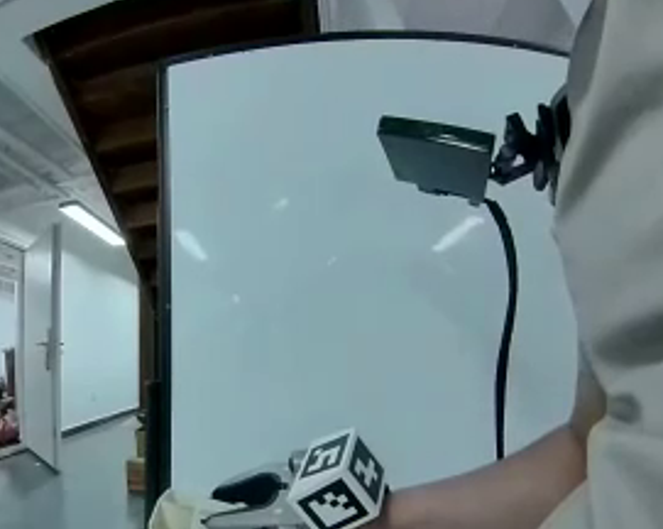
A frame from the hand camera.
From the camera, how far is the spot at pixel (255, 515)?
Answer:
34.0 cm.
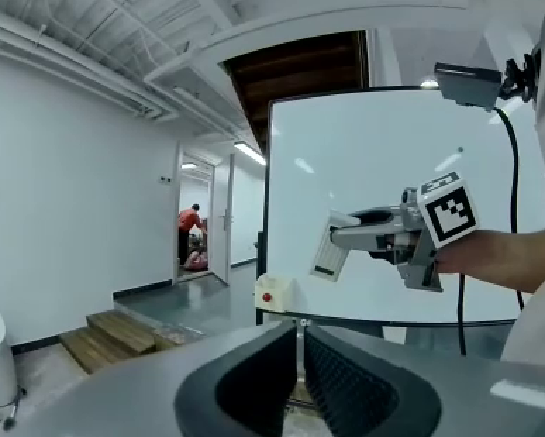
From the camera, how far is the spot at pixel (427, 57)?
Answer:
136.7 cm.
